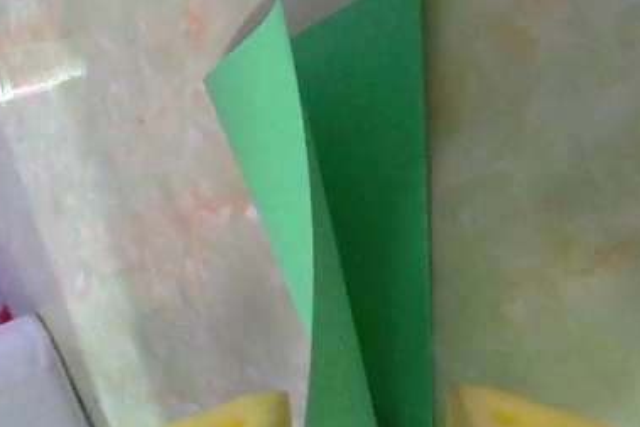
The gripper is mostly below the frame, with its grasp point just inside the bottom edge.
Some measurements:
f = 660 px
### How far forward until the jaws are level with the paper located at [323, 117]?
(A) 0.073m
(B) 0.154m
A

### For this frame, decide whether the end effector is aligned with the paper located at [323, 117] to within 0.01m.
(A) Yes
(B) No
B

